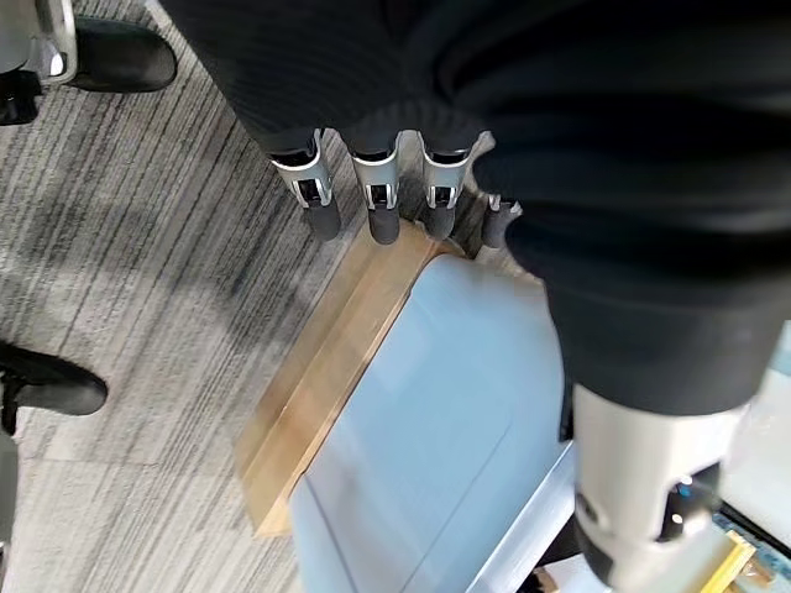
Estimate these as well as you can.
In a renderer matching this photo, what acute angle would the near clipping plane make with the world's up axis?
~51 degrees
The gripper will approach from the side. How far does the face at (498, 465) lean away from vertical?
~13 degrees
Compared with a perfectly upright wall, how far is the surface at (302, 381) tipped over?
~2 degrees
